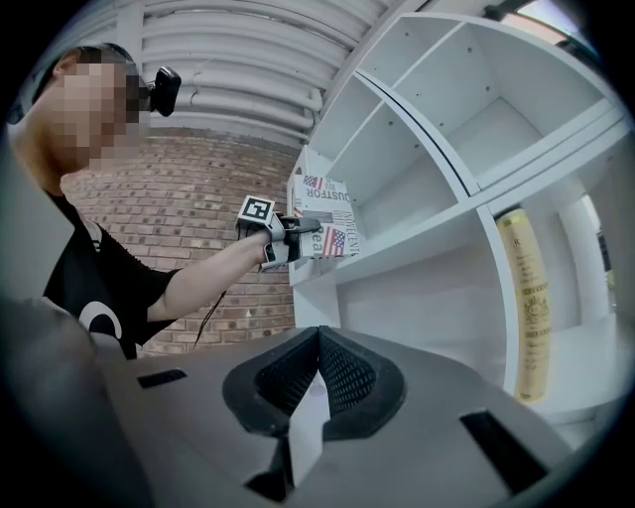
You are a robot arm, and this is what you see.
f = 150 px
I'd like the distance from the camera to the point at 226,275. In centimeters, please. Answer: Estimated at 26.3 cm.
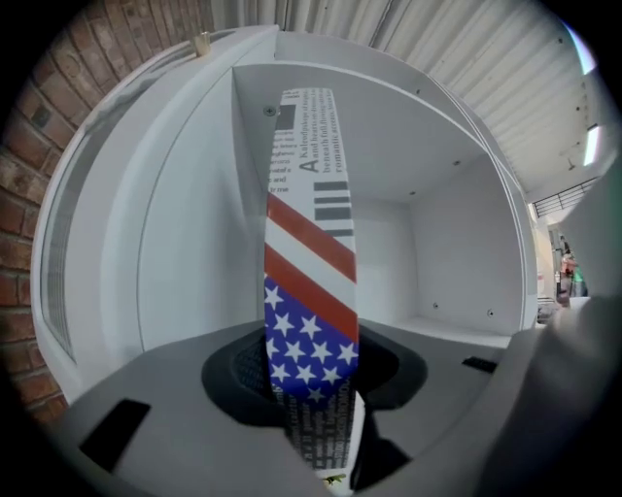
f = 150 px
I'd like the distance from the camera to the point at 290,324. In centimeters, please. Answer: Estimated at 6.5 cm.
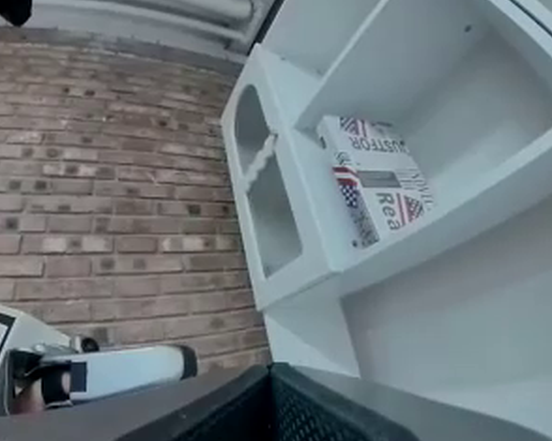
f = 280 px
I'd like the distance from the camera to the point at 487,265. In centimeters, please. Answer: Estimated at 47.7 cm.
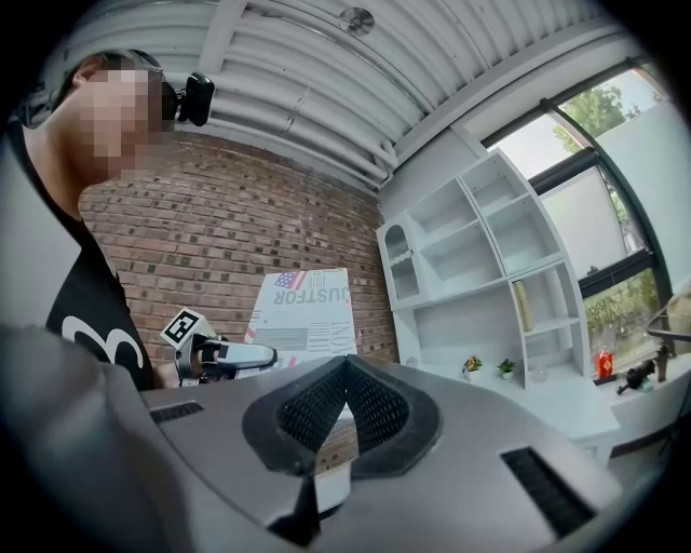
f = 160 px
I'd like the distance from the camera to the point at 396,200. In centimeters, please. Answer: Estimated at 157.0 cm.
